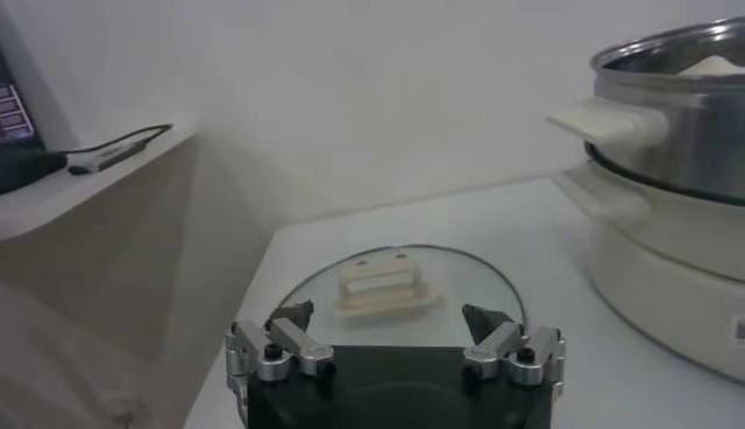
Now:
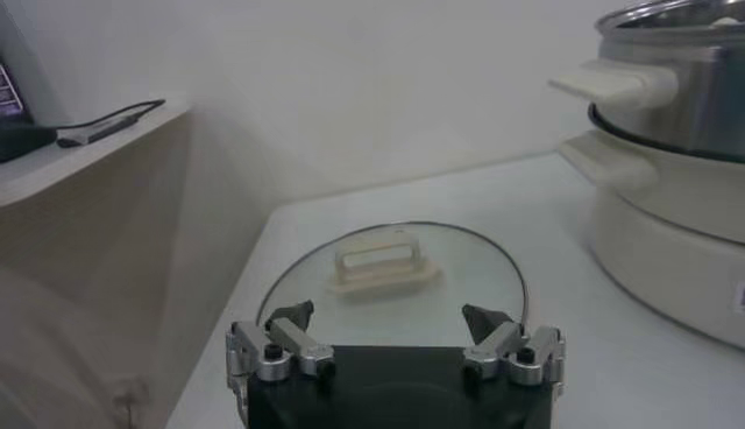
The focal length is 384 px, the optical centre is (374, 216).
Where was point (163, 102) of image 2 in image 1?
[170, 126]
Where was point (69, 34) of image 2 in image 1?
[80, 61]
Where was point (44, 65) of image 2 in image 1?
[55, 91]
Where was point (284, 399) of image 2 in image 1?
on the gripper
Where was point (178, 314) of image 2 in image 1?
[180, 333]
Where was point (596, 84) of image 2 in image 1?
[590, 124]
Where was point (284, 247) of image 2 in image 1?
[287, 270]
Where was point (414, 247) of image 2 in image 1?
[415, 273]
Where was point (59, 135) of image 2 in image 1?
[69, 162]
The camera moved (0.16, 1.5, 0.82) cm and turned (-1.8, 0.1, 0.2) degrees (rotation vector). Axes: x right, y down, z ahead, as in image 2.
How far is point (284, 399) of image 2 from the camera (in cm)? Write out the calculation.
Same point in image 1: it moves with the camera, so can't triangulate
Estimated depth ≈ 12.7 cm
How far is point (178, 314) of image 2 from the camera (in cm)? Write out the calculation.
Same point in image 1: (180, 333)
Lens distortion: small
With the camera's turn undone = (180, 333) rotated by (1.8, -0.1, -0.2) degrees = (181, 321)
Disparity in y = 321 − 314 = 7 px, too small to triangulate
Estimated depth ≈ 76.9 cm
